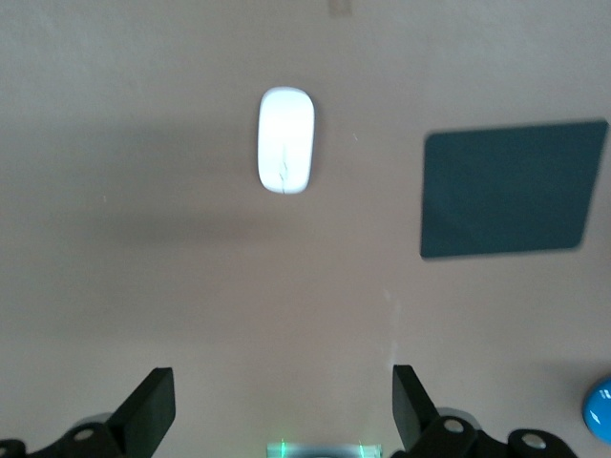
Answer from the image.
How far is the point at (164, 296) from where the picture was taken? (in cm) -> 48.8 centimeters
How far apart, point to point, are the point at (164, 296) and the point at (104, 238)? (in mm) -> 105 millimeters
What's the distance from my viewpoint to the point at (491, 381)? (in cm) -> 54.8 centimeters
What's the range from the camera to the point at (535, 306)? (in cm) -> 49.6 centimeters
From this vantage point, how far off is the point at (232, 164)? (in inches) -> 16.5 inches
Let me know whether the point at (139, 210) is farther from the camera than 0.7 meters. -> nope
